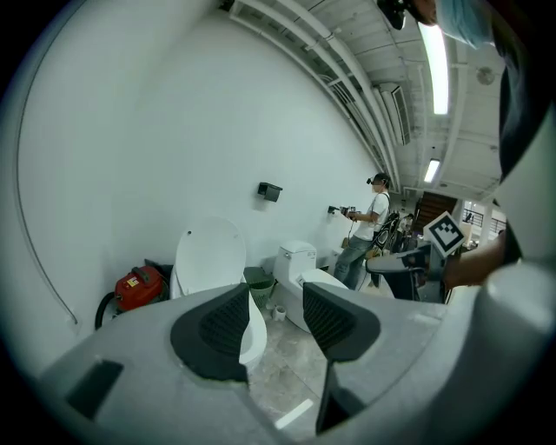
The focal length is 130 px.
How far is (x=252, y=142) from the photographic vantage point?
97.0 centimetres

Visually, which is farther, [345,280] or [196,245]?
[345,280]

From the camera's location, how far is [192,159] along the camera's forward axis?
0.753m

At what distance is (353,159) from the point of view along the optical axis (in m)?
2.007

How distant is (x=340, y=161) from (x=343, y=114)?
0.791m

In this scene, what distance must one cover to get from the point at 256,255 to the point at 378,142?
9.408 ft

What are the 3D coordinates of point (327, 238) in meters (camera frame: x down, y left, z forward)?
(0.296, -0.782, 2.013)

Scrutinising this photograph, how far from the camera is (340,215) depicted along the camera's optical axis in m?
2.118

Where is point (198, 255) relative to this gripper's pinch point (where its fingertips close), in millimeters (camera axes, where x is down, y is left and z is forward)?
(128, 419, 498)

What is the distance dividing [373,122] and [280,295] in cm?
276.2

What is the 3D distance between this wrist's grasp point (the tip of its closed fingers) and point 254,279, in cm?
136.2

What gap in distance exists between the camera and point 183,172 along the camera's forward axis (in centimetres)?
74.3

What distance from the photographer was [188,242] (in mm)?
571

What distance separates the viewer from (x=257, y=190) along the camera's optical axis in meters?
1.109

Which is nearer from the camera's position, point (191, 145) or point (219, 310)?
point (219, 310)

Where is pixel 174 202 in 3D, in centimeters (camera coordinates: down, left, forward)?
(-11.6, 70.1, 75.0)

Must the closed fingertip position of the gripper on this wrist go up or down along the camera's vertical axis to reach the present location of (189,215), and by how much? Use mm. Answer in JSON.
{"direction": "up", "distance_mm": 88}

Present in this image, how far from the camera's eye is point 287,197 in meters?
1.324

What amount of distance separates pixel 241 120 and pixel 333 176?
1.373 meters

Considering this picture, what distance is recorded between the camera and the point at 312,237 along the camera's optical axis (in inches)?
69.08

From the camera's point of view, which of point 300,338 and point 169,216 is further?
point 300,338

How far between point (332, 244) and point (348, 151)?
5.264ft

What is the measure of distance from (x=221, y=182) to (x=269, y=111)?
0.765m

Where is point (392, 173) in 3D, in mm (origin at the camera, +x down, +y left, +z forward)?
(-1312, -3201, 2891)

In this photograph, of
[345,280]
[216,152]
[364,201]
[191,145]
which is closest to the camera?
[191,145]

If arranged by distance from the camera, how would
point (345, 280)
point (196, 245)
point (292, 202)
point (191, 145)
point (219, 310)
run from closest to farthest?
1. point (219, 310)
2. point (196, 245)
3. point (191, 145)
4. point (292, 202)
5. point (345, 280)

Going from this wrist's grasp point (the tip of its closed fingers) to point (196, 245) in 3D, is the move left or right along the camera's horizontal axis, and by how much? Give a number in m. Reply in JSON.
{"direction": "left", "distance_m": 0.423}
